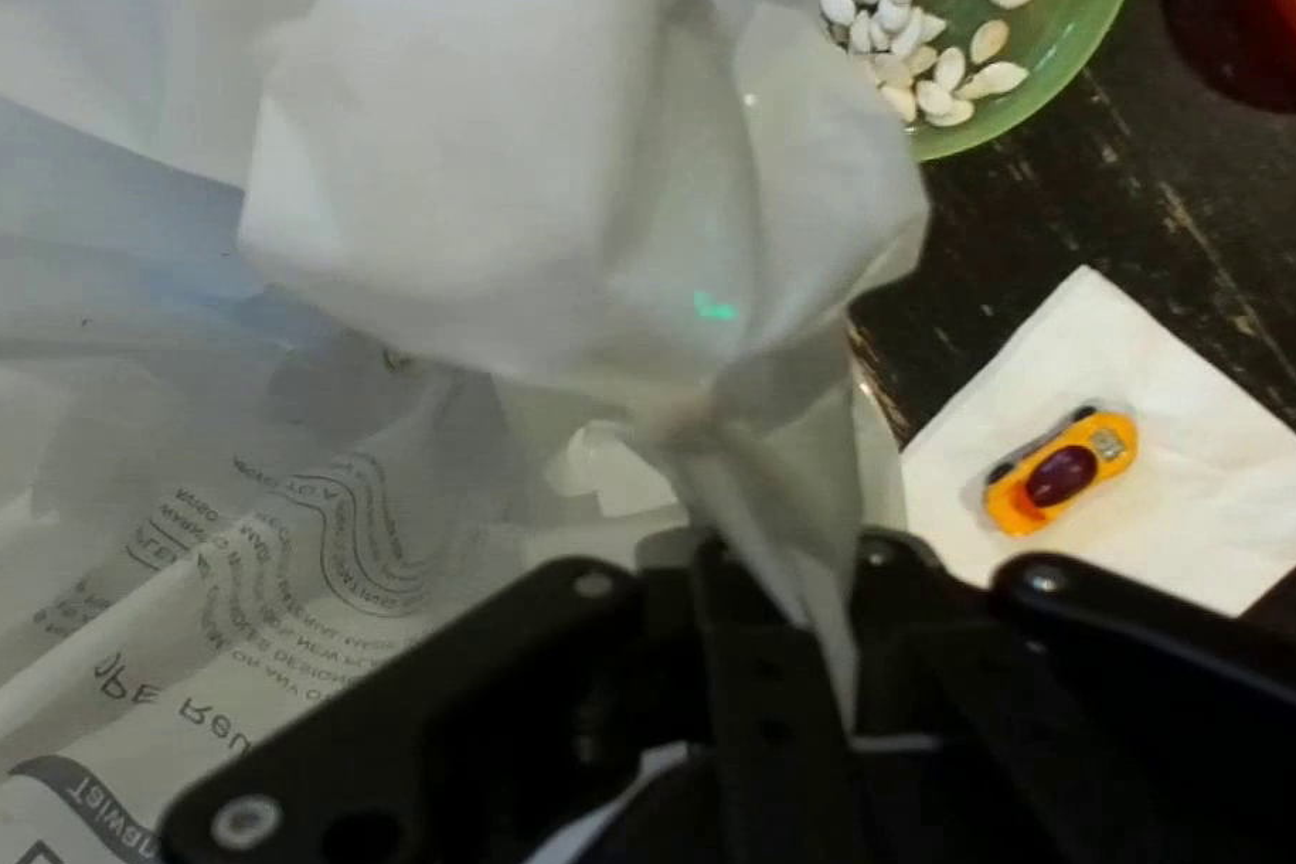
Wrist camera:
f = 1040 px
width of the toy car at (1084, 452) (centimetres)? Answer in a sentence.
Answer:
From the image, the width of the toy car at (1084, 452) is estimated at 3.2 cm.
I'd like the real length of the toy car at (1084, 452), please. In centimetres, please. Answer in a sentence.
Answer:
At full length, the toy car at (1084, 452) measures close to 7.5 cm.
